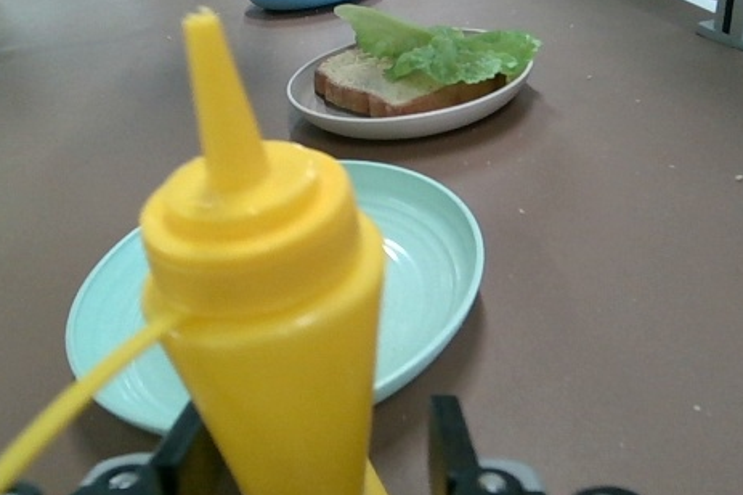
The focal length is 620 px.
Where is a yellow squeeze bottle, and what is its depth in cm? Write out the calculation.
Pixel: (263, 253)
Endpoints: (145, 312), (380, 287)
Size in the image = √((380 - 145)² + (312 - 287)²) = 236 px
Physical size ≈ 3.8 cm
Depth = focal length × physical size / size in the image = 620 × 3.8 / 236 = 10.0 cm
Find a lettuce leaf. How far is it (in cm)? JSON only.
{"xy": [450, 55], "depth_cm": 46.8}
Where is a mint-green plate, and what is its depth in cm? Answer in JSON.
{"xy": [432, 232], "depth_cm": 32.7}
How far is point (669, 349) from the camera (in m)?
0.252
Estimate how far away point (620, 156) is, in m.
0.387
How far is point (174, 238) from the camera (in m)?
0.094
